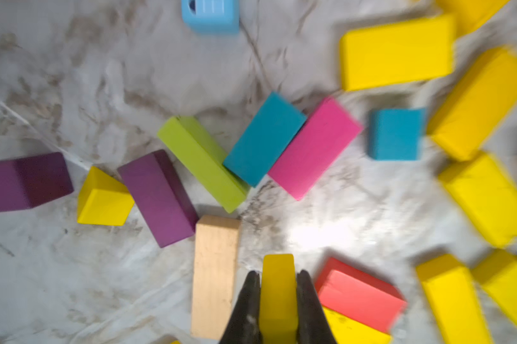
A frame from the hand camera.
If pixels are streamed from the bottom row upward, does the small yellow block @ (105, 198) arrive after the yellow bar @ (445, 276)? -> Yes.
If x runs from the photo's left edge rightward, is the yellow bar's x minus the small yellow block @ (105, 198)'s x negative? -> No.
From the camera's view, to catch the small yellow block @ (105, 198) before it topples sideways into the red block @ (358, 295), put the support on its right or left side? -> Right.
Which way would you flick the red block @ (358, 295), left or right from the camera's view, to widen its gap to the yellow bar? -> Left.
